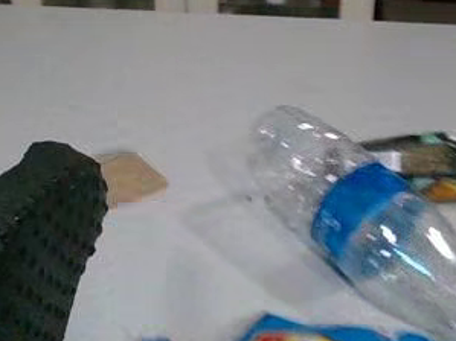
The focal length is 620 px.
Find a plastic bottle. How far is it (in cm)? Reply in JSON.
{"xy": [380, 235], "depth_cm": 26.1}
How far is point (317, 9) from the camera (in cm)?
112.4
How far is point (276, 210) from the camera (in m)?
0.324
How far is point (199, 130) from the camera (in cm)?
41.8
